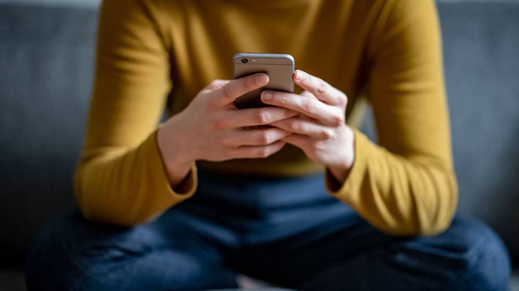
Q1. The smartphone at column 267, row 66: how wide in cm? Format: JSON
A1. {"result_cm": 6.0}

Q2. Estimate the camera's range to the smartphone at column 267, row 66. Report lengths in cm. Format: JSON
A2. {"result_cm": 80.7}

